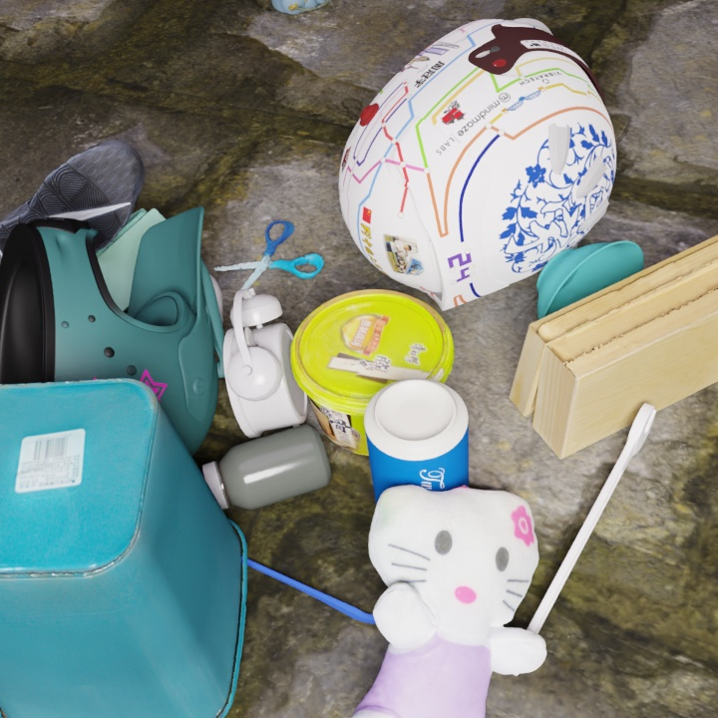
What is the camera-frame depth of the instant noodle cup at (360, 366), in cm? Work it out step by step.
Edges: (319, 426), (439, 314)
True size across the view ~ 15.3 cm
Size in the image = sqrt((439 - 319)**2 + (426 - 314)**2) = 164 px
Focal length ~ 920 px
Distance = focal length * true size / size in the image = 920 * 15.3 / 164 = 85.8 cm
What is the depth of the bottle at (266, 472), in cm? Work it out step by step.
Edges: (209, 488), (325, 452)
True size across the view ~ 11.0 cm
Size in the image = sqrt((325 - 209)**2 + (488 - 452)**2) = 121 px
Distance = focal length * true size / size in the image = 920 * 11.0 / 121 = 83.6 cm
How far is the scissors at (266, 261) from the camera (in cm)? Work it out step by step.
Edges: (220, 272), (284, 221)
True size across the view ~ 9.4 cm
Size in the image = sqrt((284 - 220)**2 + (272 - 221)**2) = 82 px
Distance = focal length * true size / size in the image = 920 * 9.4 / 82 = 105.5 cm
